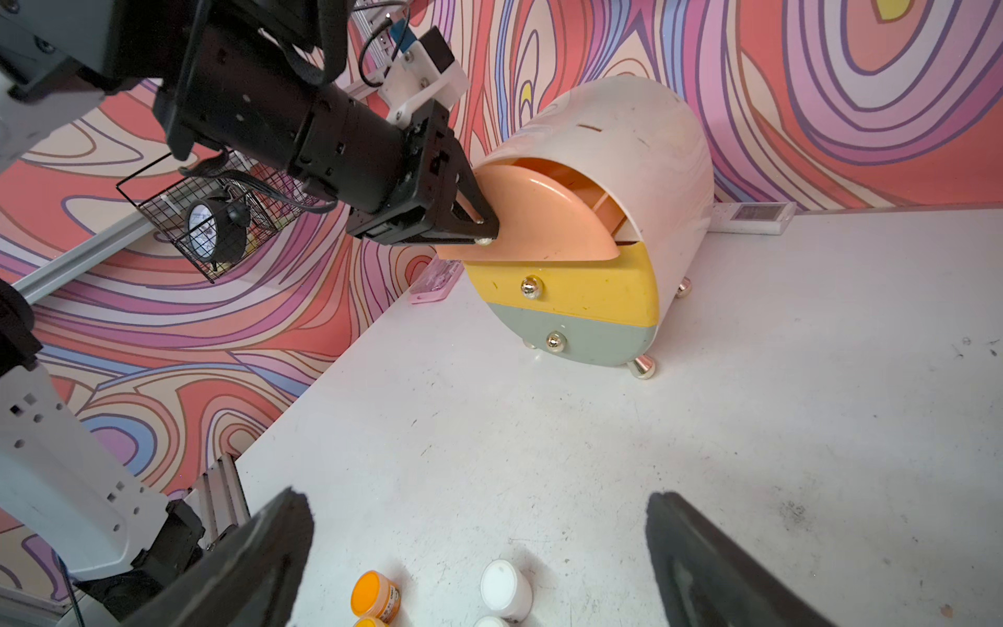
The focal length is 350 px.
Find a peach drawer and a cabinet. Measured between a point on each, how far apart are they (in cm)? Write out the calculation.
Peach drawer: at (543, 217), depth ≈ 28.0 cm
Cabinet: at (623, 135), depth ≈ 28.8 cm
Difference in the image plane ≈ 9.4 cm
Depth difference = 28.8 − 28.0 = 0.8 cm
Total distance = √(difference in the image plane² + depth difference²) = √(9.4² + 0.8²) = 9.4 cm
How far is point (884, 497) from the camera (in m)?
0.24
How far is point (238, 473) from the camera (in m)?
0.62
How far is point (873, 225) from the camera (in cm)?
39.6
